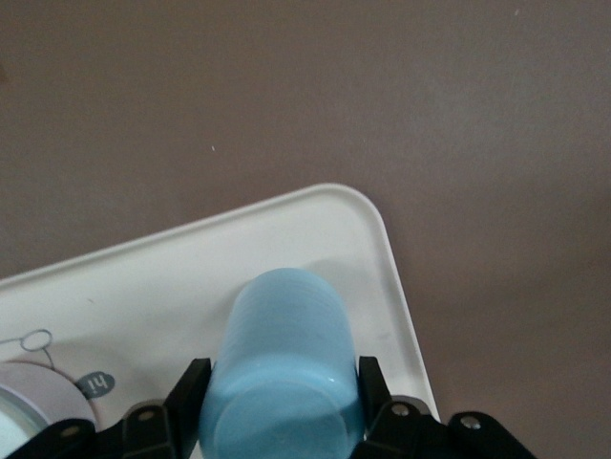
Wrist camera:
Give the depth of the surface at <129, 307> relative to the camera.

22.7 cm

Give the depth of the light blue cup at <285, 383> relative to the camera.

11.5 cm

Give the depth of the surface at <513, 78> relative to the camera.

23.1 cm

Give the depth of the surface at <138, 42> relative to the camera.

22.2 cm

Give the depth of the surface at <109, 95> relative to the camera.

22.3 cm

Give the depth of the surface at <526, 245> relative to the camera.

23.6 cm

